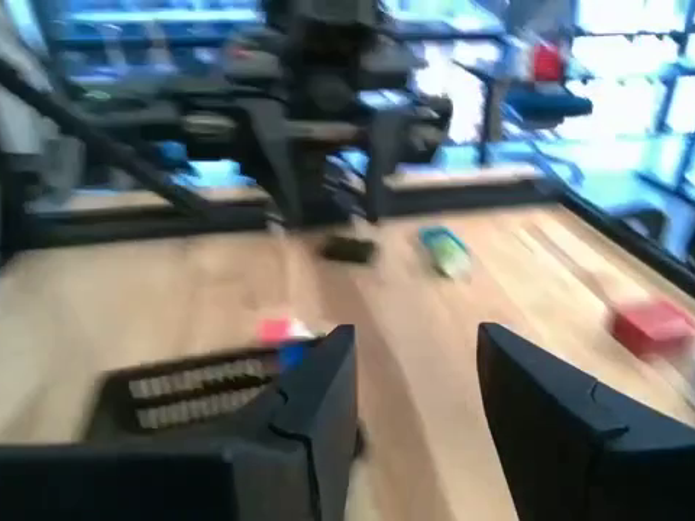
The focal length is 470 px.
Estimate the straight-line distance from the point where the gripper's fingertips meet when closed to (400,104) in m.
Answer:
0.227

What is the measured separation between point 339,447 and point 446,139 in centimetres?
29.0

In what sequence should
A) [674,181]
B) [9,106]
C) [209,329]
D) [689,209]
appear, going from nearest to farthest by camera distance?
[209,329], [9,106], [689,209], [674,181]

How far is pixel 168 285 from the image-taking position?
20.01 inches

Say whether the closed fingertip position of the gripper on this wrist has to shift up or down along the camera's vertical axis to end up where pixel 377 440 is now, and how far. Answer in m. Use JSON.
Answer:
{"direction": "down", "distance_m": 0.105}

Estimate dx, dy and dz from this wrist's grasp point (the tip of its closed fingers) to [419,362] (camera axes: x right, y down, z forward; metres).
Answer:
(0.042, 0.066, 0.279)

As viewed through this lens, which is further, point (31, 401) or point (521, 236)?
point (521, 236)

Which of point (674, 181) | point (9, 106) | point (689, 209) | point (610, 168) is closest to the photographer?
point (9, 106)

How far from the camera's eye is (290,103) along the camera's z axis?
301mm

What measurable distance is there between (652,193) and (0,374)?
3388 millimetres

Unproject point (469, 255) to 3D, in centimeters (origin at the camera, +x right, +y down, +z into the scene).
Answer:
(14.5, -0.6, 54.3)

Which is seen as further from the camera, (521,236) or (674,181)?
(674,181)

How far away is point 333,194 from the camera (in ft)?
2.065

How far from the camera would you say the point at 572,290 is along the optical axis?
46.9cm

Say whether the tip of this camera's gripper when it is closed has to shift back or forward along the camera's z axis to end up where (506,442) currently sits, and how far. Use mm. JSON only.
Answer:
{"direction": "back", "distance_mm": 22}

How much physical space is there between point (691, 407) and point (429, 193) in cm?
42.8

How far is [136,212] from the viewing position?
64.2 cm

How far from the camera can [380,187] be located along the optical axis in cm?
28.5

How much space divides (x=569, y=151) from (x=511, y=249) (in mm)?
3454

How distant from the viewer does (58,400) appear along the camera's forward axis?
37.0 cm

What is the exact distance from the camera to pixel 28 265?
0.556 meters

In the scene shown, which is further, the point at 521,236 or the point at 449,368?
the point at 521,236

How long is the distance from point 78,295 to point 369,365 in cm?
31.7

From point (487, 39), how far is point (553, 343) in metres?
3.236

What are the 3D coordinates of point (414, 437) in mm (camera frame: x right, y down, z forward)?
(47, 122, 320)

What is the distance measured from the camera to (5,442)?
0.338 m

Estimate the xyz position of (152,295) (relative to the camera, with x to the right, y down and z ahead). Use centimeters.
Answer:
(-19.7, 3.6, 49.3)
